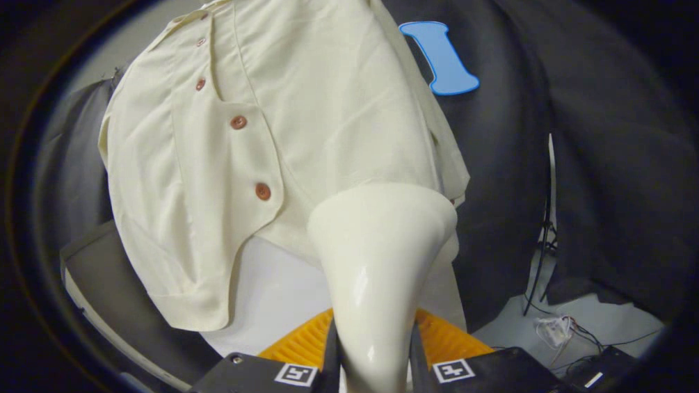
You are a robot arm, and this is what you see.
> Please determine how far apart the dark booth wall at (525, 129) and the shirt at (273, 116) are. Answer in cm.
about 63.2 centimetres
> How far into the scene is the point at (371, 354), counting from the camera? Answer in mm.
about 83 millimetres
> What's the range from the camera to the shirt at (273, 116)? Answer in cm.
about 18.5 centimetres
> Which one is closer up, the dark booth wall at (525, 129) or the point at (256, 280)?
the point at (256, 280)
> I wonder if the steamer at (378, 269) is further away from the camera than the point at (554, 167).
no
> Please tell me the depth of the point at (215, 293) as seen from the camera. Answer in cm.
about 18.2 centimetres
